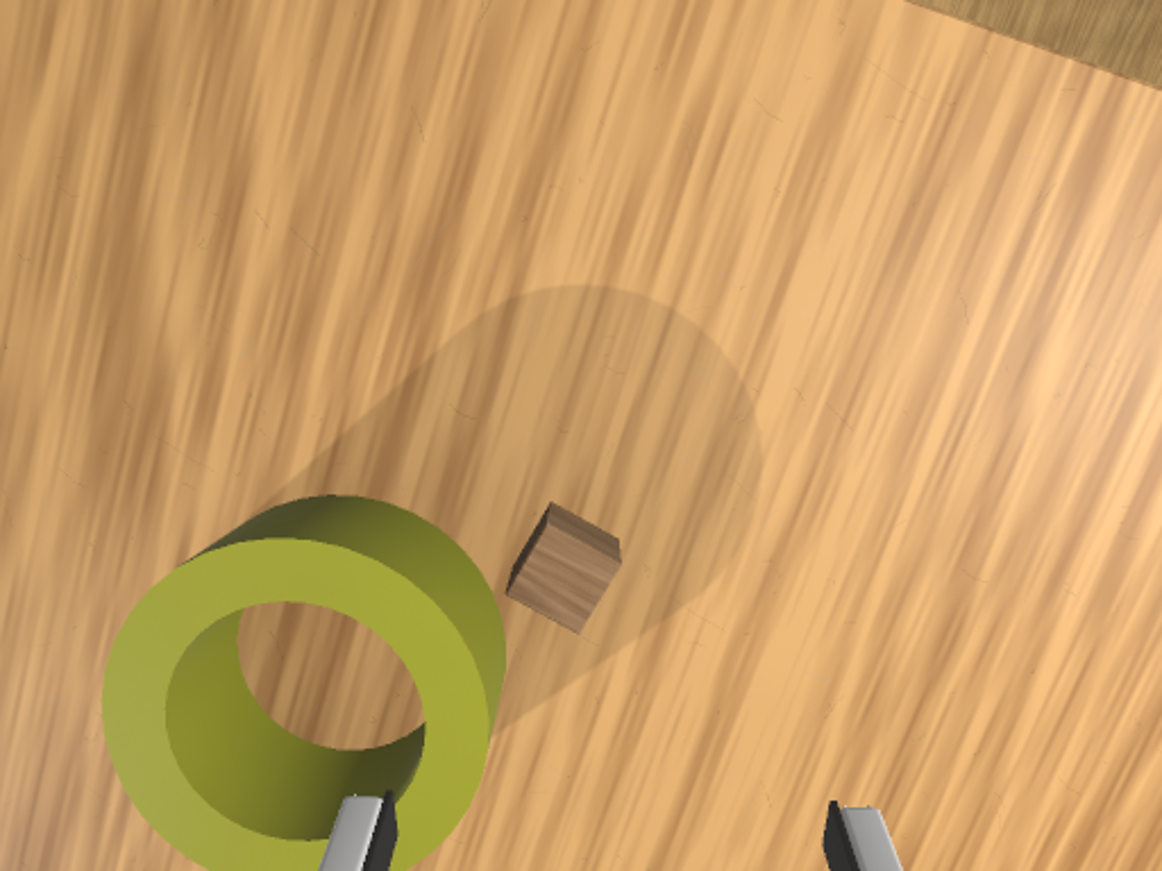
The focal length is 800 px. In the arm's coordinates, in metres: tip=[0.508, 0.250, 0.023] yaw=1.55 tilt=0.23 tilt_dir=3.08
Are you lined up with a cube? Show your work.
Cube: at (563, 568)
Going straight down, the gripper lands at: (601, 573)
Gap right in the image ≈ -0.012 m
Gap up in the image ≈ 0.002 m
Image right, in the arm's axes = (cos(yaw), sin(yaw)) = (cos(1.55), sin(1.55)) = (0.021, 1.000)
Image up, in the arm's axes = (-sin(yaw), cos(yaw)) = (-1.000, 0.021)
Move = gap right × image right + gap up × image up = -0.012 × (0.021, 1.000) + 0.002 × (-1.000, 0.021) = (-0.002, -0.012) m
Goal = tip + move = (0.508, 0.250) + (-0.002, -0.012) = (0.506, 0.238) m
Length of the move = √((-0.002)² + (-0.012)²) = 0.012 m
Lined up (within 0.02 m)? 0.012 < 0.02, so yes
